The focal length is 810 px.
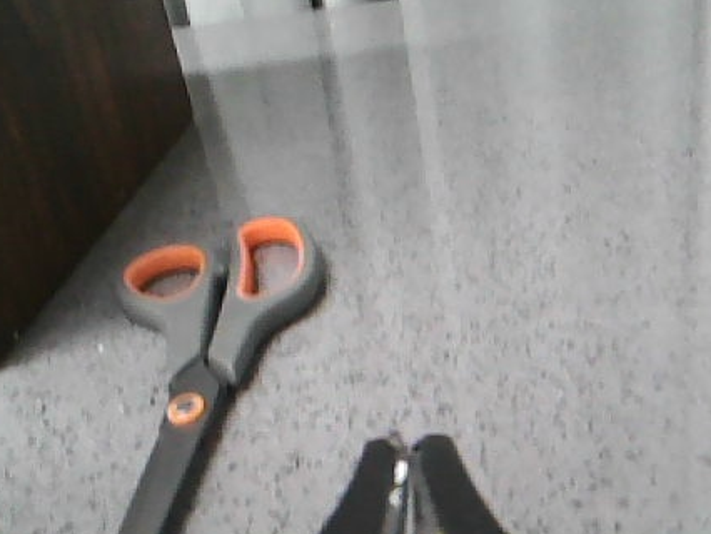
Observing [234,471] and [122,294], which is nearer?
[234,471]

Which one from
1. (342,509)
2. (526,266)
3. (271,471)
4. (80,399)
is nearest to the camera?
(342,509)

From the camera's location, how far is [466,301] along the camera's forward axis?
0.926 ft

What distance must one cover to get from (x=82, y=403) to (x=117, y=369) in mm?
17

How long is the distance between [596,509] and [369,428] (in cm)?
6.8

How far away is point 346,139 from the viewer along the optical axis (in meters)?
0.445

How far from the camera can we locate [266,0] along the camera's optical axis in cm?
74.5

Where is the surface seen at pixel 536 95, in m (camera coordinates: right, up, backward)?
(0.102, 0.096, -0.455)

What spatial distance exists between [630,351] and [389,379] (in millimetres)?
73

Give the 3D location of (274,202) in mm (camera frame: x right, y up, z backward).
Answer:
(-38, 30, -384)

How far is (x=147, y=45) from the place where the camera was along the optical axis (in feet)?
1.472

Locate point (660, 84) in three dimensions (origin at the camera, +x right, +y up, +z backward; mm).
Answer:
(166, 100, -438)

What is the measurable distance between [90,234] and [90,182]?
0.023 metres

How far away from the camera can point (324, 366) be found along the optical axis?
26.4cm

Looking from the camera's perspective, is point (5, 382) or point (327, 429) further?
point (5, 382)

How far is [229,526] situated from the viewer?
210mm

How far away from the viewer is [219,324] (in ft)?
0.907

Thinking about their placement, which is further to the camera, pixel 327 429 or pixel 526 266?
pixel 526 266

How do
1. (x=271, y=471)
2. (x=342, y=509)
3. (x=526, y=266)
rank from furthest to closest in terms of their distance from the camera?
(x=526, y=266)
(x=271, y=471)
(x=342, y=509)

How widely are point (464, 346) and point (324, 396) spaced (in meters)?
0.047

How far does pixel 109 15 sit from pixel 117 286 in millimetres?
157

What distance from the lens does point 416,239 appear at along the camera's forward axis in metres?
0.329

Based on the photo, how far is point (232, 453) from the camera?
234mm
